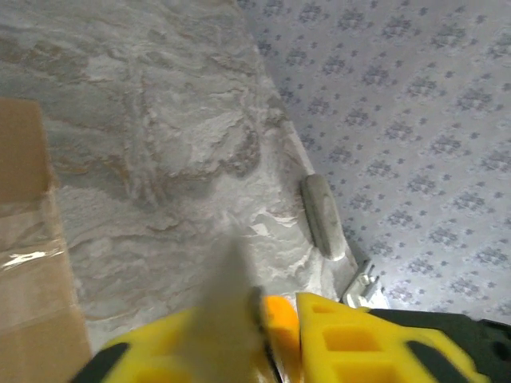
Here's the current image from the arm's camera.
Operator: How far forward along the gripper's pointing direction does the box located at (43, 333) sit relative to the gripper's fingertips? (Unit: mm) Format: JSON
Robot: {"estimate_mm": 13}
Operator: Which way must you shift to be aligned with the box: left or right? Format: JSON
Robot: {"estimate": "left"}
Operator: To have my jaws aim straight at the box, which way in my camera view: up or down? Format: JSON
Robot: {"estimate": "down"}
